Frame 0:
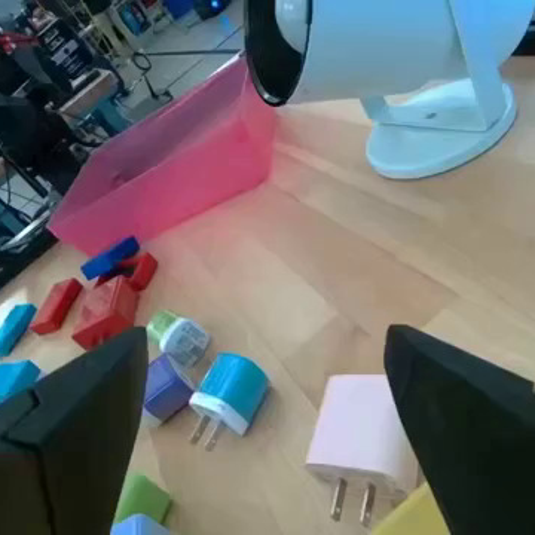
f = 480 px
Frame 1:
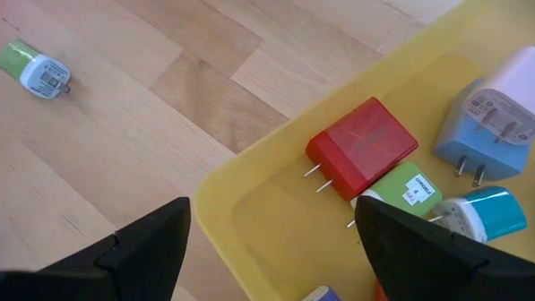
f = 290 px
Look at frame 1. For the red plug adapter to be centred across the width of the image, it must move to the left.
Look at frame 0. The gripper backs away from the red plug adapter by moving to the right.
